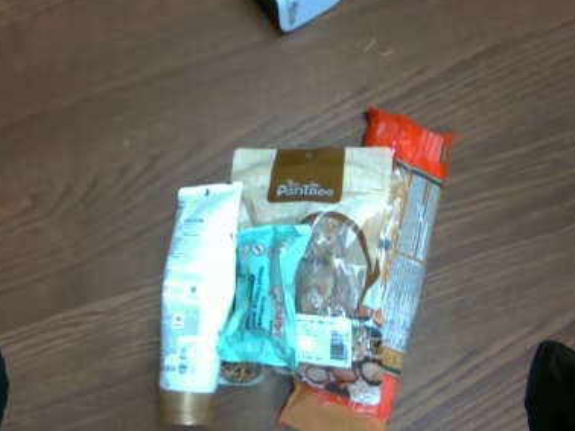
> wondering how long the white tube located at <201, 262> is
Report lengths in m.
0.211
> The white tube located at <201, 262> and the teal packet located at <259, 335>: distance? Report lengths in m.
0.084
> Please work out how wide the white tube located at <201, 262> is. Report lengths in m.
0.061
